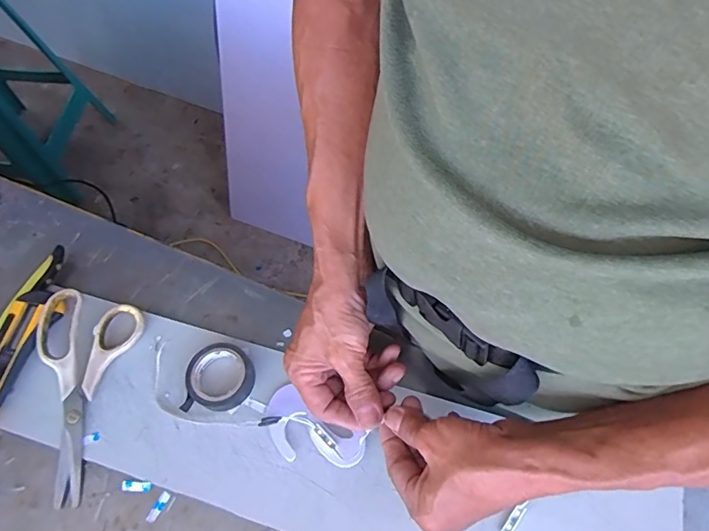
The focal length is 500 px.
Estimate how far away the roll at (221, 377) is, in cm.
45.4
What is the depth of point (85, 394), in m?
0.439
